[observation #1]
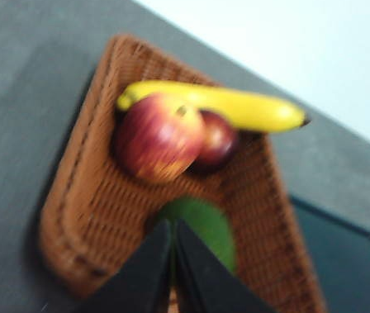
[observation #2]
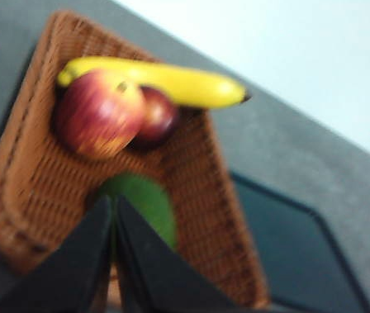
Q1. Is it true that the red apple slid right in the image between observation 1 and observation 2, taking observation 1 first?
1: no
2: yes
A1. 1

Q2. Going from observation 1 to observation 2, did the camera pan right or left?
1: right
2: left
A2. 1

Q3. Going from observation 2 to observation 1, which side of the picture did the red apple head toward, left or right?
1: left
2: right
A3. 2

